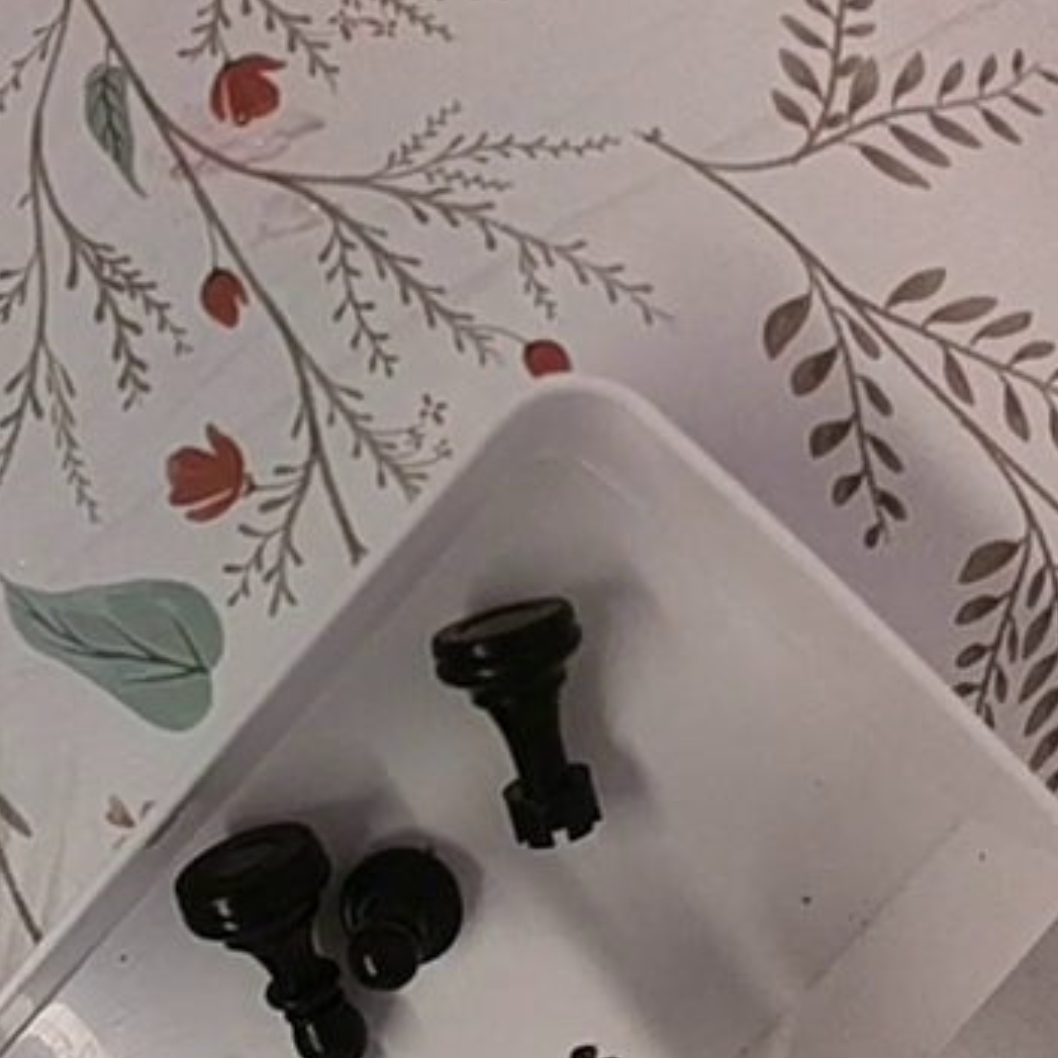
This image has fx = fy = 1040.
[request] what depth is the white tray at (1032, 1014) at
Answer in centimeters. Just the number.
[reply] 12.4
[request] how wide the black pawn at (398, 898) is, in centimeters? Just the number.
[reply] 1.5
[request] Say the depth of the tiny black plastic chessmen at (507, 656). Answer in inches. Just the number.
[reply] 4.5
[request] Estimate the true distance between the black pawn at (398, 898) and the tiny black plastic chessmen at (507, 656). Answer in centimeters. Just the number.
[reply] 3.5
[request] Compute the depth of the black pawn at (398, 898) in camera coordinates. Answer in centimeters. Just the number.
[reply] 12.4
